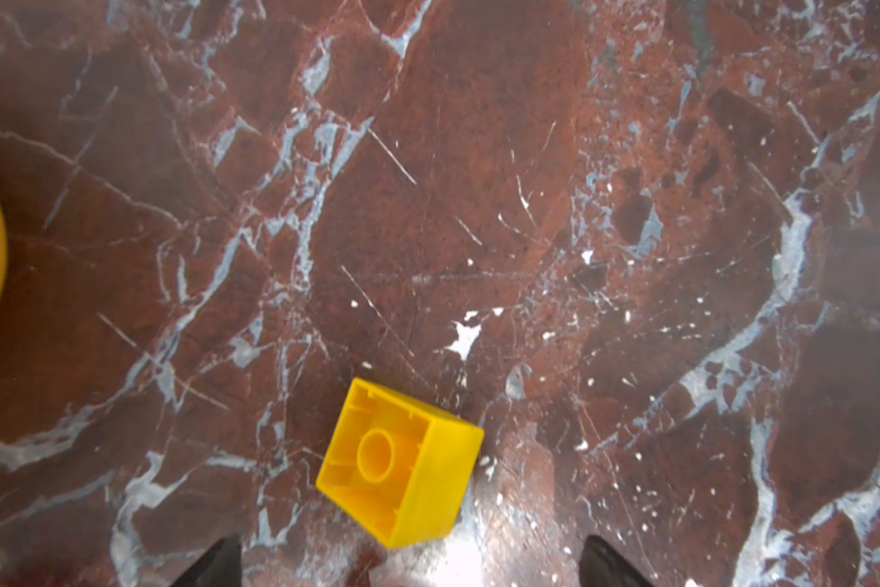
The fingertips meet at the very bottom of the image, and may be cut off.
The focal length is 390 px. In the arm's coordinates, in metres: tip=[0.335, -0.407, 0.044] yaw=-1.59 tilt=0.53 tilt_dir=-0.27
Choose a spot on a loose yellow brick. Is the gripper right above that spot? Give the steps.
Loose yellow brick: pixel (399, 463)
Where the gripper would land: (404, 556)
Offset right in the image ≈ 0.000 m
Offset up in the image ≈ 0.021 m
Image right, in the arm's axes = (cos(yaw), sin(yaw)) = (cos(-1.59), sin(-1.59)) = (-0.019, -1.000)
Image up, in the arm's axes = (-sin(yaw), cos(yaw)) = (1.000, -0.019)
Move = offset right × image right + offset up × image up = 0.000 × (-0.019, -1.000) + 0.021 × (1.000, -0.019) = (0.021, 0.000) m
Goal = tip + move = (0.335, -0.407) + (0.021, 0.000) = (0.356, -0.407) m
Length of the move = √(0.021² + 0.000²) = 0.021 m
Lined up (within 0.02 m)? 0.021 ≥ 0.02, so no
